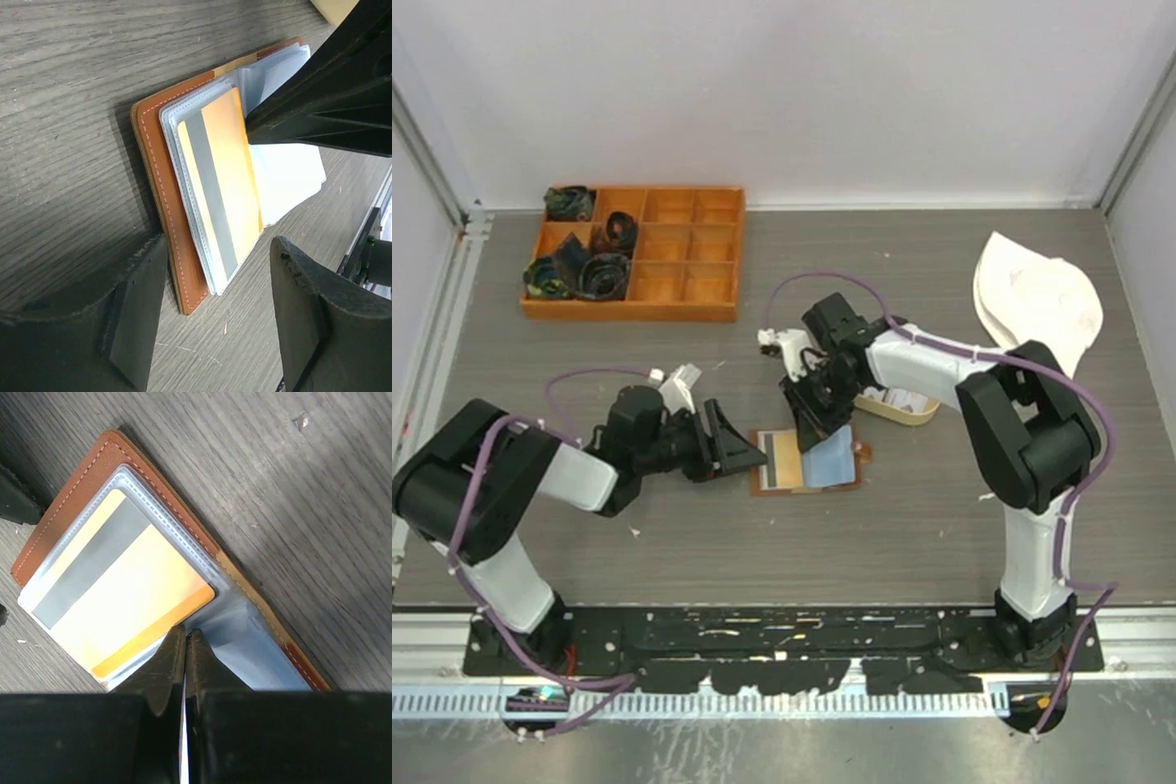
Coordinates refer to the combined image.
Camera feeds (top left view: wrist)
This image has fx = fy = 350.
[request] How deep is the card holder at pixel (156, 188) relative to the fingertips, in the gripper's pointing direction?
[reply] about 0.9 centimetres
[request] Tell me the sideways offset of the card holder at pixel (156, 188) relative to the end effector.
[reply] 2.3 centimetres to the left
